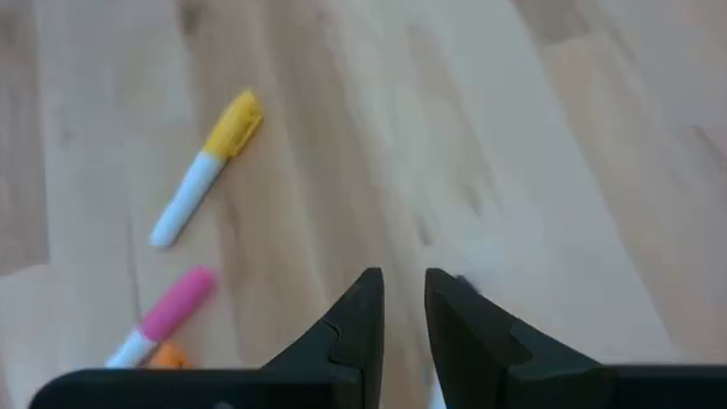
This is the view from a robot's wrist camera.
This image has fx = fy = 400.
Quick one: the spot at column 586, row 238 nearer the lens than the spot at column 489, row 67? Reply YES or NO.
YES
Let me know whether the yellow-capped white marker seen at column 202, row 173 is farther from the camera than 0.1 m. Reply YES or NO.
YES
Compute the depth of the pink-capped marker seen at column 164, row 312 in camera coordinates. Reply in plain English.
From the lens, the pink-capped marker seen at column 164, row 312 is about 0.18 m away.
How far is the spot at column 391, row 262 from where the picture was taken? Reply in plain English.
The z-distance from the camera to the spot at column 391, row 262 is 0.18 m.
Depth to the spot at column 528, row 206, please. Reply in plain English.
From the viewpoint of this photo, the spot at column 528, row 206 is 0.18 m away.
